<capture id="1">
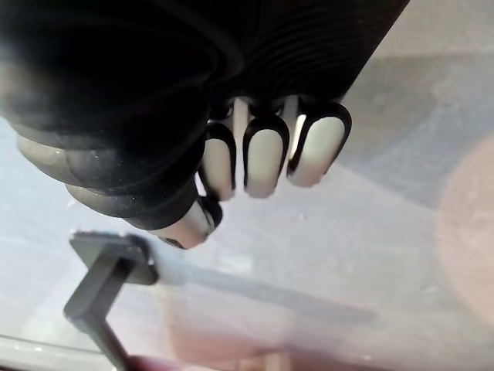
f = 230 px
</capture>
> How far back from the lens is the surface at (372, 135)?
Its depth is about 13.3cm.
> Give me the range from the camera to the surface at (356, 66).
Around 7.6cm.
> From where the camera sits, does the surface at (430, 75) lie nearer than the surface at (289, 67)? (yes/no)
no
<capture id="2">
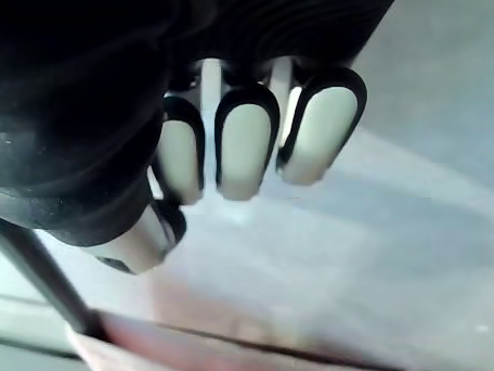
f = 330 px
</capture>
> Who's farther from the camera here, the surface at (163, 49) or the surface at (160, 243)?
The surface at (160, 243) is deeper.
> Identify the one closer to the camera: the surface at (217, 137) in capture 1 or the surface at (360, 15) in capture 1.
The surface at (360, 15) in capture 1 is closer to the camera.
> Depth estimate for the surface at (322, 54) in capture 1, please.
It's about 7.1cm away.
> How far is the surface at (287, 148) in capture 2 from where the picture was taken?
About 10.0cm from the camera.
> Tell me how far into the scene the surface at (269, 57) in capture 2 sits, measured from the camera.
Around 8.0cm.
